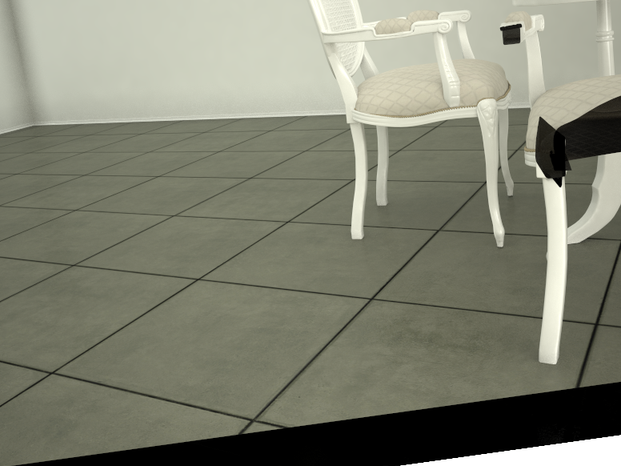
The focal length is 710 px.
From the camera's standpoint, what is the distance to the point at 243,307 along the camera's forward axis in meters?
2.08

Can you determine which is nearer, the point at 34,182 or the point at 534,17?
the point at 534,17

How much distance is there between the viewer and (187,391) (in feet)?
5.48

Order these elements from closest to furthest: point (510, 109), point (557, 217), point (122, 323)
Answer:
point (557, 217)
point (122, 323)
point (510, 109)

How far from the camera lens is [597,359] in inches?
63.1

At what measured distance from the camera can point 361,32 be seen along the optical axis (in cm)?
220

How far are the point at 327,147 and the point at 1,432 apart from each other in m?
2.77

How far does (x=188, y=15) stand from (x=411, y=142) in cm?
258

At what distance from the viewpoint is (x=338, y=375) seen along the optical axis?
167 cm

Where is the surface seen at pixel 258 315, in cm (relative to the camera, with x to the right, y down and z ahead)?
(-15, 23, 202)

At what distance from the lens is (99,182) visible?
12.9 feet

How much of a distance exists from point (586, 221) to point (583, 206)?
37 cm

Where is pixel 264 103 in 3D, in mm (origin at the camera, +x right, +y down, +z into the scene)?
(-363, -1016, 5497)

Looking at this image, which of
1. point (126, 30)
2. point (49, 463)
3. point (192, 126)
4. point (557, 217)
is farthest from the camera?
point (126, 30)

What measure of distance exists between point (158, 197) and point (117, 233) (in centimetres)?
53

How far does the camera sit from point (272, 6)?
517cm

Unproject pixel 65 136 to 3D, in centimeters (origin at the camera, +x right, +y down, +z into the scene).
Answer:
(-207, -80, 584)

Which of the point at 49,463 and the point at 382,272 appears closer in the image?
the point at 49,463

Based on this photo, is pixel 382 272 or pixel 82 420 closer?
pixel 82 420

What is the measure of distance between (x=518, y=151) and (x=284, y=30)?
240cm

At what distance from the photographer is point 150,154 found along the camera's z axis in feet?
15.0

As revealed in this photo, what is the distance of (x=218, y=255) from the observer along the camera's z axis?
2.54m

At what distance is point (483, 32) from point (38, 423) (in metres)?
3.79
